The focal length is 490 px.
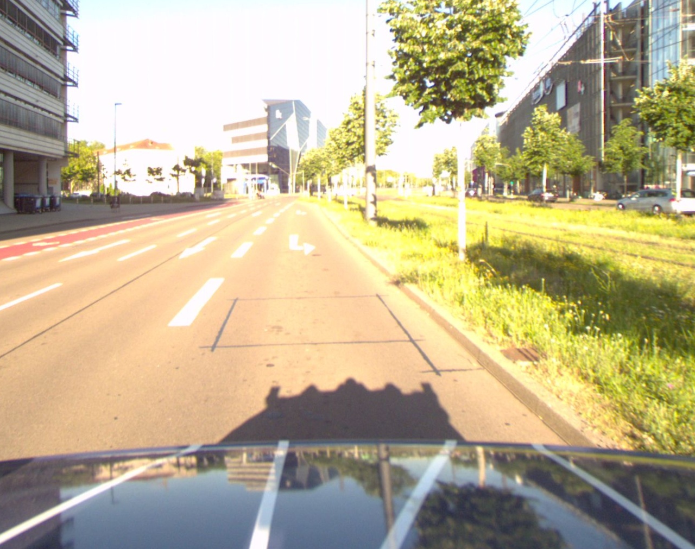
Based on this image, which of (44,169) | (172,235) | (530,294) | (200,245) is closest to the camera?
(530,294)

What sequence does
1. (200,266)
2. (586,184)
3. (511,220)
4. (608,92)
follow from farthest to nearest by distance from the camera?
(586,184), (608,92), (511,220), (200,266)

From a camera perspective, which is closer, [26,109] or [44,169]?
[26,109]

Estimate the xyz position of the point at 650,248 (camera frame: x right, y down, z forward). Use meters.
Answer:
(8.23, -0.86, 15.03)

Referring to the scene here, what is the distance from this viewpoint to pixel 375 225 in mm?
16549

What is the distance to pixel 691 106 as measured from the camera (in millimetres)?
20292

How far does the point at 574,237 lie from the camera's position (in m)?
17.3

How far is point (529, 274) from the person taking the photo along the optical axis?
993cm

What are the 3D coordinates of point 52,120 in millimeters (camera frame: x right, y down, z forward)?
(-23070, -11780, 34443)

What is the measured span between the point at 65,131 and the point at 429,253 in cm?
4220

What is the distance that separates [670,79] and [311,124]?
56847mm

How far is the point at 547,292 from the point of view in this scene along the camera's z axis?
7.98m

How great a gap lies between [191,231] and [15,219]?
1434 centimetres

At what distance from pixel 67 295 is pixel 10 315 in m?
1.36

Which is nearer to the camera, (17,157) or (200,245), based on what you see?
(200,245)

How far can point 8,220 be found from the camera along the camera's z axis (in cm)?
2525

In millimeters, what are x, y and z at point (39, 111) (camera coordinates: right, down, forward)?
(-22384, -11627, 31876)

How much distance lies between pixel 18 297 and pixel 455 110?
8081 mm

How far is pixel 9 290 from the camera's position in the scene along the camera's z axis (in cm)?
840

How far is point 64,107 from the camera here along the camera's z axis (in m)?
36.7

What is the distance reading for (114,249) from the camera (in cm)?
1418

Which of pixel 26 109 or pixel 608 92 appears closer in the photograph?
pixel 26 109

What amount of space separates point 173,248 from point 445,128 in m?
8.83
